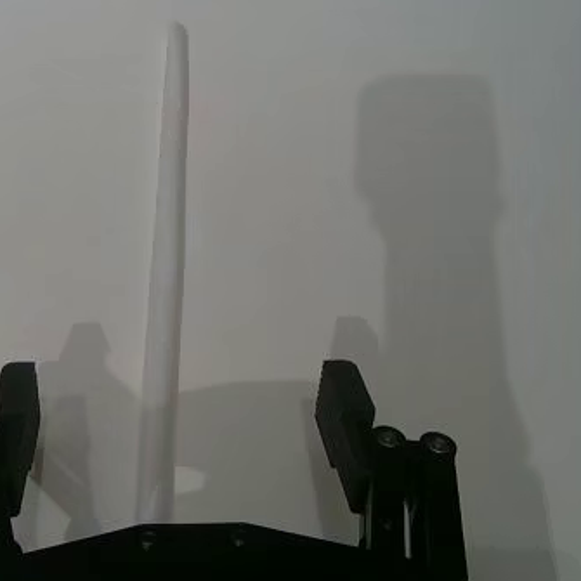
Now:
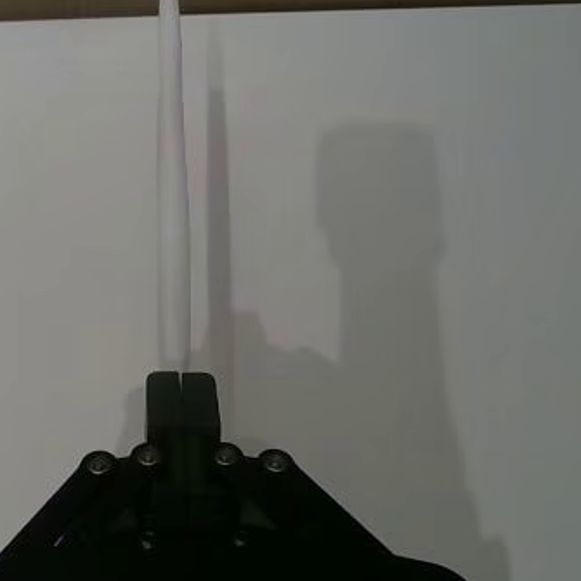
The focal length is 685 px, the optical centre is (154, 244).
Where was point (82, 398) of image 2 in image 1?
[153, 334]
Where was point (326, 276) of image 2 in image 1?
[417, 226]
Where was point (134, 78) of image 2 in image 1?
[216, 3]
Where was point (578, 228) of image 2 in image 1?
out of view
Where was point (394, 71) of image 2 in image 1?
[499, 11]
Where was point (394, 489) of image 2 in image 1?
[483, 457]
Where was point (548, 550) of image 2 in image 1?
out of view
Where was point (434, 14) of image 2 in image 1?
out of view
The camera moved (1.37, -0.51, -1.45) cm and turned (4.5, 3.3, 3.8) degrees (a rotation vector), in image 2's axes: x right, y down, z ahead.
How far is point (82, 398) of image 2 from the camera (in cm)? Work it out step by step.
Same point in image 1: (153, 334)
Lens distortion: small
Corrected for the turn = (153, 334) rotated by (-4.5, -3.3, -3.8) degrees = (121, 391)
Shift in x = 121 - 82 = 39 px
Pixels from centre = 121 - 154 = -33 px
Depth = (focal length * move right - pixels from centre * move ahead) / shift = (685 * 1.37 - (-33) * (-1.45)) / 39 = (938.45 - 47.85) / 39 = 890.6 / 39 = 22.8 cm
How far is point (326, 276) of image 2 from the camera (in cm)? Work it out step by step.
Same point in image 1: (417, 226)
Lens distortion: small
Corrected for the turn = (417, 226) rotated by (-4.5, -3.3, -3.8) degrees = (373, 264)
Shift in x = 373 - 326 = 47 px
Pixels from centre = 373 - 154 = 219 px
Depth = (focal length * move right - pixels from centre * move ahead) / shift = (685 * 1.37 - 219 * (-1.45)) / 47 = (938.45 - (-317.55)) / 47 = 1256 / 47 = 26.7 cm
